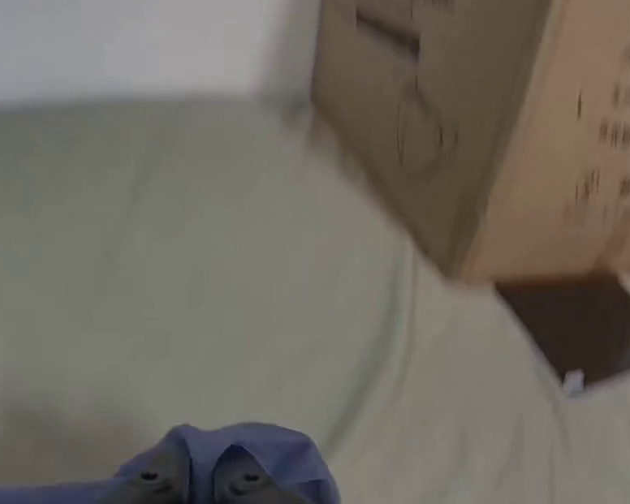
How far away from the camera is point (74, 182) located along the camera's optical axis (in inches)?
21.63

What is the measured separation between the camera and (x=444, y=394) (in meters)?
0.400

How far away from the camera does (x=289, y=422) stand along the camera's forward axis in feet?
1.140

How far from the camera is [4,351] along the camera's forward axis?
0.328m

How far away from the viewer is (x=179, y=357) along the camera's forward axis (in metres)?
0.372

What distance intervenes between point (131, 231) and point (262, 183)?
204mm

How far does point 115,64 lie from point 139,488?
90.9cm

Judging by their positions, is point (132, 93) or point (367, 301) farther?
point (132, 93)

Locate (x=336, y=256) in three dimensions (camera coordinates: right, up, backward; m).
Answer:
(0.025, -0.005, -0.529)

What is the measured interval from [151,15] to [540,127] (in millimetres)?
711

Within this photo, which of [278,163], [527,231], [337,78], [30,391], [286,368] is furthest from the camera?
[337,78]

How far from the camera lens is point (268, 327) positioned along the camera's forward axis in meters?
0.422

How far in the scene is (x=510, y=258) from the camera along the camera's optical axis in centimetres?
53.7

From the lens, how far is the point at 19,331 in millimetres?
348

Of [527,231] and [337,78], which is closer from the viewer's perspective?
[527,231]

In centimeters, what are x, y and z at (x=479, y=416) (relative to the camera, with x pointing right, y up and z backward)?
(15.2, -14.3, -38.8)

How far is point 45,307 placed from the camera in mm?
378

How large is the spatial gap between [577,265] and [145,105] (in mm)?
770

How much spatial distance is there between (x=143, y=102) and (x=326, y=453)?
72.7 centimetres

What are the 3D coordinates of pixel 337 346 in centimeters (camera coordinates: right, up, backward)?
(2.2, -8.6, -42.1)

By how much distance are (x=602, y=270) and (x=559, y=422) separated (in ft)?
1.061

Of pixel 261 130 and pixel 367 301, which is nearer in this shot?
pixel 367 301

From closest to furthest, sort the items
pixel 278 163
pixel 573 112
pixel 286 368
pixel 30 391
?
pixel 30 391 → pixel 286 368 → pixel 573 112 → pixel 278 163
